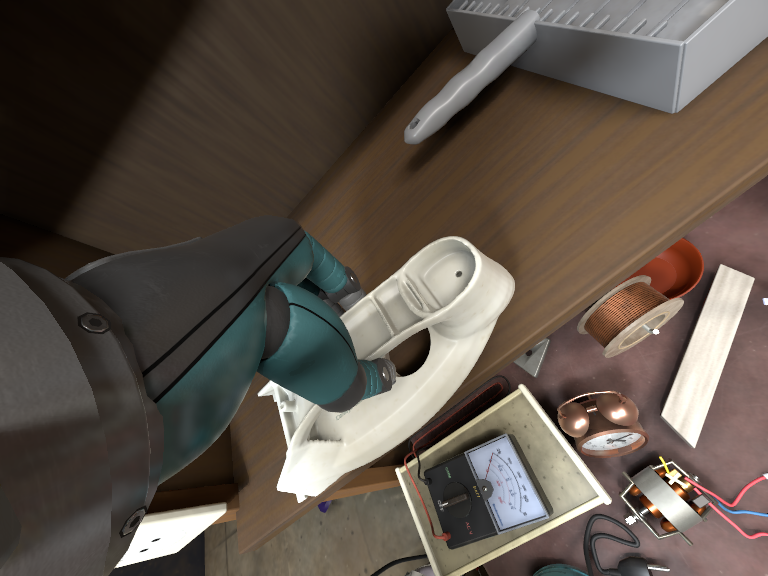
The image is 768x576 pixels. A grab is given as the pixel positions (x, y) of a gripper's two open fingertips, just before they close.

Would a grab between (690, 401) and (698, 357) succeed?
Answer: No

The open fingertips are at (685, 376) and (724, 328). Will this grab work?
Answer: No

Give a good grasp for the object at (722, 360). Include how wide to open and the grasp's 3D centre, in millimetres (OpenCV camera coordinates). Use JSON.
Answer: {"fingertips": [[673, 345], [737, 363]], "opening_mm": 55, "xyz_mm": [388, 80, 370]}

